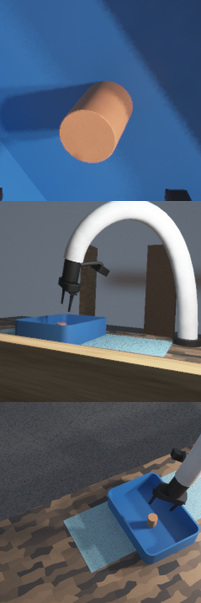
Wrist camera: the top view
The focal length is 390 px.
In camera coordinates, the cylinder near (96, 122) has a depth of 20.1 cm.
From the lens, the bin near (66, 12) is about 23.0 cm away.
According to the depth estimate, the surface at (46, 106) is 25.8 cm from the camera.
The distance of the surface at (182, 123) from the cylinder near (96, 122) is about 6.3 cm.
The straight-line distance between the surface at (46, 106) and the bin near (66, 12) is 6.5 cm.
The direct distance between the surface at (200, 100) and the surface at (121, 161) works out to 6.8 cm.
